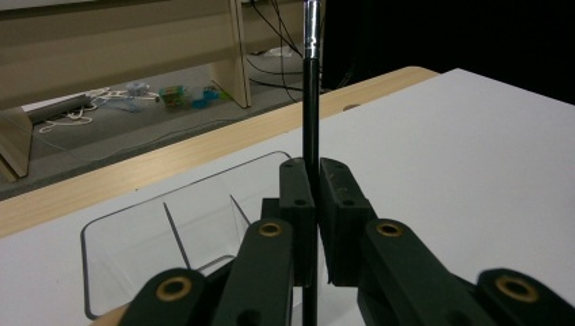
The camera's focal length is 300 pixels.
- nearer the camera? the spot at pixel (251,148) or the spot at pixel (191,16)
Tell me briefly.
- It looks like the spot at pixel (251,148) is nearer.
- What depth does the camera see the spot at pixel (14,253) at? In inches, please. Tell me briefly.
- It's 10.5 inches away.
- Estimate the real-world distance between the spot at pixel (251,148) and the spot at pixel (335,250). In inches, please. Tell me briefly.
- Straight line: 12.5 inches.
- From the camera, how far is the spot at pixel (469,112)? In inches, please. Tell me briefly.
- Its depth is about 17.5 inches.
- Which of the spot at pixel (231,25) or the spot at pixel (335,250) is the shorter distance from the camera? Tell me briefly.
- It's the spot at pixel (335,250).
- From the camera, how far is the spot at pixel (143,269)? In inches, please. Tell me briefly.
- Looks like 7.3 inches.
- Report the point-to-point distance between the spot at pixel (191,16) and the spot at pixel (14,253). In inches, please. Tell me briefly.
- I get 55.8 inches.
